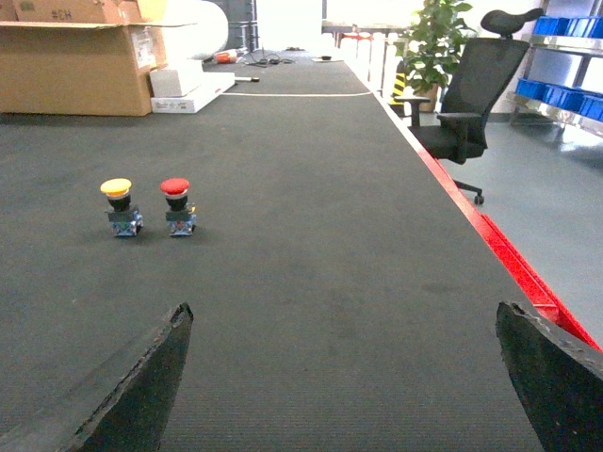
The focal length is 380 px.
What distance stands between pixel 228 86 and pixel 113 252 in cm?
119.5

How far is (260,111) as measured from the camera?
3.989ft

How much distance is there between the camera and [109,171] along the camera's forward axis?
76.7 centimetres

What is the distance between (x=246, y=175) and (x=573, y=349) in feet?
2.360

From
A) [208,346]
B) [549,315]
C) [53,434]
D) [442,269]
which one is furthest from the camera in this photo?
[442,269]

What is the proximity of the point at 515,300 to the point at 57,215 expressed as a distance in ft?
2.189

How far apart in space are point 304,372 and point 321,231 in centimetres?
25.9

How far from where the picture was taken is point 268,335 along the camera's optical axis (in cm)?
38.4

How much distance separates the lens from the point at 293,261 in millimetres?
496

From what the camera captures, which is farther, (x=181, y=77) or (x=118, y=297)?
(x=181, y=77)

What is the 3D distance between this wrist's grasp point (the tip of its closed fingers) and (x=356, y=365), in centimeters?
27.5

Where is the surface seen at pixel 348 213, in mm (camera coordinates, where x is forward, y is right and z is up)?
(624, 67, 35)

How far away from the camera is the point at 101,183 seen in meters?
0.717

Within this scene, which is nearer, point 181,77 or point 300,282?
point 300,282

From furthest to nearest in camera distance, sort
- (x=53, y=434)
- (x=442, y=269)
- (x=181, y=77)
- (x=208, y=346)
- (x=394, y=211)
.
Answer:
1. (x=181, y=77)
2. (x=394, y=211)
3. (x=442, y=269)
4. (x=208, y=346)
5. (x=53, y=434)

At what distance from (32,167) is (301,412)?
799 millimetres

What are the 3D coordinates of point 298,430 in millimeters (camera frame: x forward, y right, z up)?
(304, -7, -158)

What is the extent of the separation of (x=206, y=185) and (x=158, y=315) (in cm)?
35.9

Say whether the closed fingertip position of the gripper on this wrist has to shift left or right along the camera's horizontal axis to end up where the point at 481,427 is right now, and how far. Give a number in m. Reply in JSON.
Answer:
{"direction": "right", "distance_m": 0.133}

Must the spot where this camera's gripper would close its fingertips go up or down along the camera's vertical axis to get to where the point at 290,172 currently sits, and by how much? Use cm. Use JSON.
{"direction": "up", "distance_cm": 14.9}

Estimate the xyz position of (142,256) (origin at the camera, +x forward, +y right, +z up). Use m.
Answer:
(0.502, -0.218, -0.029)

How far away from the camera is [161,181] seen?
730 millimetres

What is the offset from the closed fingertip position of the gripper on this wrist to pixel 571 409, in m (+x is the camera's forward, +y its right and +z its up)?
(-0.025, 0.044, -0.012)

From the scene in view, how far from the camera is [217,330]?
390mm

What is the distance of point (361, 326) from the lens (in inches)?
15.63

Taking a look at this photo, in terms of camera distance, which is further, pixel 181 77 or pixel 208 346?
pixel 181 77

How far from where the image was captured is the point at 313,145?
0.928 m
